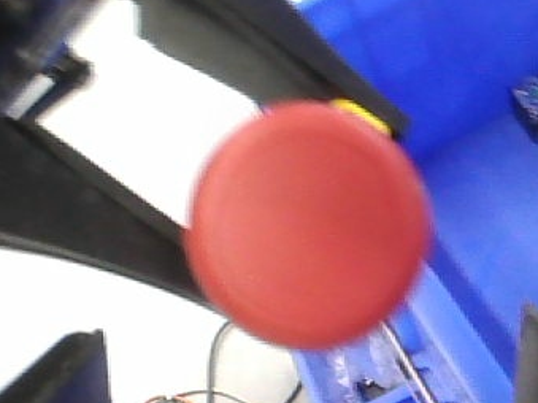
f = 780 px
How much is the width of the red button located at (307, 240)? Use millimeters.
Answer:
36 mm.
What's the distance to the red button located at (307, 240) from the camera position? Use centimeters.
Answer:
12.0 cm.
